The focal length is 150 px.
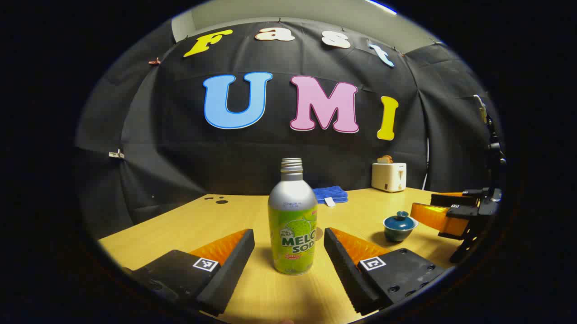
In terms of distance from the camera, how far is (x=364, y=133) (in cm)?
64.7

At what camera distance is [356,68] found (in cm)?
59.0

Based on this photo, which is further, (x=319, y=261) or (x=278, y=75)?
(x=278, y=75)

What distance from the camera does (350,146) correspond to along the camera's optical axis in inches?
25.59

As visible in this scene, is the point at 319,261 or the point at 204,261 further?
the point at 319,261

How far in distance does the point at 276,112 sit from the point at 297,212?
1.714 ft

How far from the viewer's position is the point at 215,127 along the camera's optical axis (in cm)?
54.7

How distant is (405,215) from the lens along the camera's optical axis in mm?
203

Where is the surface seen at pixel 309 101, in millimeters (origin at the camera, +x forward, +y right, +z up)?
(583, 92, 304)

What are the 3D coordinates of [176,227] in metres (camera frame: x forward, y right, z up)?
(0.251, -0.290, -0.192)

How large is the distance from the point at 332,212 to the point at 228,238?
0.377 meters

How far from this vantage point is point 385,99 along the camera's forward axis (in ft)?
1.982

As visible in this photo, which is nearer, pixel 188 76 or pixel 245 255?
pixel 245 255

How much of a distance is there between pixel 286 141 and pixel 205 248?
0.540 meters

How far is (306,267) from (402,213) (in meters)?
0.233

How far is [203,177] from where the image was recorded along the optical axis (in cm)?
55.7

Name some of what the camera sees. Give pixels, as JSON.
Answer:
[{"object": "water bottle", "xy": [292, 220]}]

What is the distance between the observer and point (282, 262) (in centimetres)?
15.8
